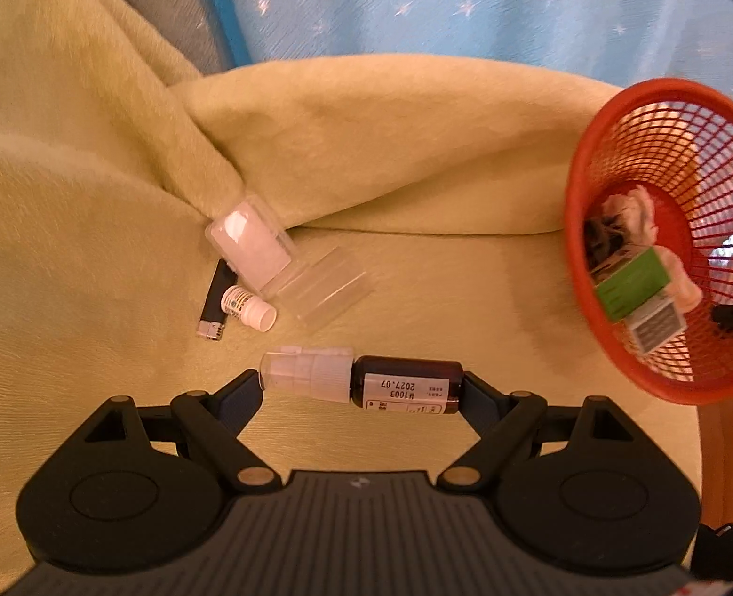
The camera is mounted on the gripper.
In terms of distance from the camera, does the dark bottle at [406, 386] exceed the spot at pixel [139, 184]? (yes/no)
No

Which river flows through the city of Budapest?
The Danube flows through Budapest.

Depth to the spot at [110, 274], please. Answer in a sentence.
The spot at [110, 274] sits about 20.4 cm away.

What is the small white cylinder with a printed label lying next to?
It is lying next to a black lighter and some clear plastic packaging.

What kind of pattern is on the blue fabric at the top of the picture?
It has small, pale star shapes scattered over it.

The spot at pixel [592, 90] — depth? Answer in a sentence.
I'd estimate 21.0 cm.

How far from the camera would you say the spot at pixel [412, 243] is? Answer in a sentence.
Its depth is about 34.0 cm.

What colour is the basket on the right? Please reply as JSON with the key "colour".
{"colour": "red"}

